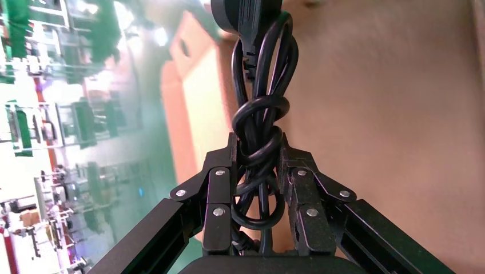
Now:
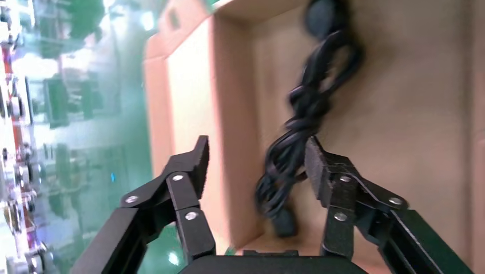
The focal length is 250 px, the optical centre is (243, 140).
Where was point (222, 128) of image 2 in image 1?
hidden
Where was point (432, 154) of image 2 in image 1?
[471, 156]
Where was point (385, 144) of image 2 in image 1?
[419, 149]
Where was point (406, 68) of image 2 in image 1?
[433, 71]
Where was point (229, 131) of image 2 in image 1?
hidden
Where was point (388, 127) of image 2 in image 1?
[420, 131]
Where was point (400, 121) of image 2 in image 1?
[432, 124]
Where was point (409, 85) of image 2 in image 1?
[439, 88]
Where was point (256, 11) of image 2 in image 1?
hidden
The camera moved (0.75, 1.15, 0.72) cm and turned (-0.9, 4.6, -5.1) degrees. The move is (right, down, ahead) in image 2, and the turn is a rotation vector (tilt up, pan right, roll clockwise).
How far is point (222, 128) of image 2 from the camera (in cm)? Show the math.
Match in image 1: hidden, so can't triangulate
Estimated depth: about 24.4 cm
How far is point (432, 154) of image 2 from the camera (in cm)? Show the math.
Match in image 1: (471, 156)
Lens distortion: small
Without the rotation = (471, 156) rotated by (0.9, -4.6, 5.1) degrees = (434, 169)
Disparity in y = 169 - 154 = 15 px
Pixels from centre = 169 - 140 = 29 px
Depth = (focal length * move down - pixels from centre * move ahead) / disparity = (250 * 1.15 - 29 * 0.72) / 15 = (287.5 - 20.88) / 15 = 266.62 / 15 = 17.8 cm
